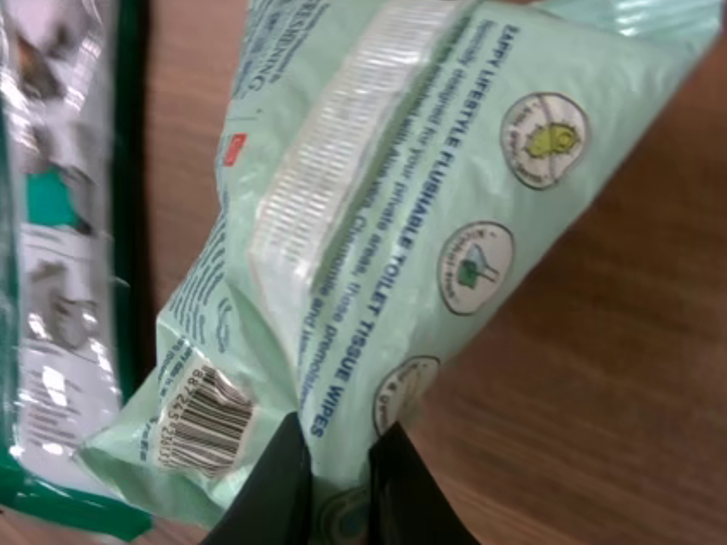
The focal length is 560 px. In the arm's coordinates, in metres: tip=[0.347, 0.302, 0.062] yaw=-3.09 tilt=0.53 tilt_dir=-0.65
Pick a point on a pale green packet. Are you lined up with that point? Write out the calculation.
Pale green packet: pixel (442, 114)
Spot straight below the gripper: (447, 335)
Offset right in the image ≈ 0.018 m
Offset up in the image ≈ 0.053 m
Image right, in the arm's axes = (cos(yaw), sin(yaw)) = (cos(-3.09), sin(-3.09)) = (-0.999, -0.052)
Image up, in the arm's axes = (-sin(yaw), cos(yaw)) = (0.052, -0.999)
Move = offset right * image right + offset up * image up = 0.018 * (-0.999, -0.052) + 0.053 * (0.052, -0.999) = (-0.015, -0.054) m
Goal = tip + move = (0.347, 0.302) + (-0.015, -0.054) = (0.332, 0.248) m
Distance to move = sqrt((-0.015)^2 + (-0.054)^2) = 0.056 m
Lined up (within 0.02 m)? 0.056 >= 0.02, so no
